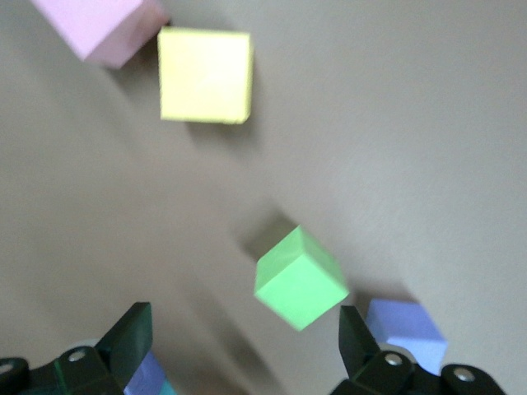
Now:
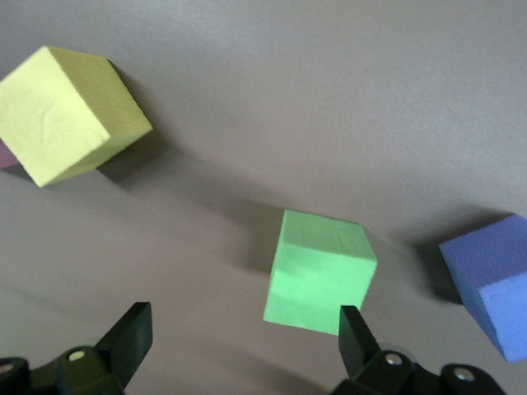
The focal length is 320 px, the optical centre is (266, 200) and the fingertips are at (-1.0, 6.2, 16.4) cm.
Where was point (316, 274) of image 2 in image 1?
[308, 281]
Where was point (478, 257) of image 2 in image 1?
[393, 319]
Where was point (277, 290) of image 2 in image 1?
[278, 277]
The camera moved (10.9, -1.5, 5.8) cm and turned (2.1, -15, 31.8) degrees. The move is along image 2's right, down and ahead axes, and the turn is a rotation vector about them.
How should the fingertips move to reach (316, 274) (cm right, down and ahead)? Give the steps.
In image 1: (308, 281)
Lens distortion: small
Corrected for the turn = (308, 281) rotated by (-2.1, 15, -31.8) degrees = (440, 239)
Shift in x = 440 - 316 = 124 px
Pixels from centre = 440 - 266 = 174 px
Depth = (focal length · move right - pixels from centre · move ahead) / shift = (320 · 10.9 - 174 · 5.8) / 124 = (3488 - 1009.2) / 124 = 2478.8 / 124 = 20.0 cm
Right of the camera = (x - centre x) · depth / focal length = (316 - 266) · 20.0 / 320 = 3.1 cm
Down from the camera = (y - centre y) · depth / focal length = (274 - 200) · 20.0 / 320 = 4.6 cm
From the fingertips = (right, down, depth) - fingertips = (3.1, 4.6, 20.0) - (-1.0, 6.2, 16.4) = (4.1, -1.6, 3.6) cm
If I closed now, would that point be between the fingertips? no
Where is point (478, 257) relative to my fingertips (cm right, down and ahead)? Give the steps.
In image 1: (393, 319)
Lens distortion: small
Corrected for the turn = (393, 319) rotated by (-2.1, 15, -31.8) degrees = (562, 227)
Shift in x = 562 - 478 = 84 px
Pixels from centre = 562 - 266 = 296 px
Depth = (focal length · move right - pixels from centre · move ahead) / shift = (320 · 10.9 - 296 · 5.8) / 84 = (3488 - 1716.8) / 84 = 1771.2 / 84 = 21.1 cm
Right of the camera = (x - centre x) · depth / focal length = (478 - 266) · 21.1 / 320 = 14.0 cm
Down from the camera = (y - centre y) · depth / focal length = (257 - 200) · 21.1 / 320 = 3.8 cm
From the fingertips = (right, down, depth) - fingertips = (14.0, 3.8, 21.1) - (-1.0, 6.2, 16.4) = (15.0, -2.4, 4.7) cm
If I closed now, would that point be between the fingertips? no
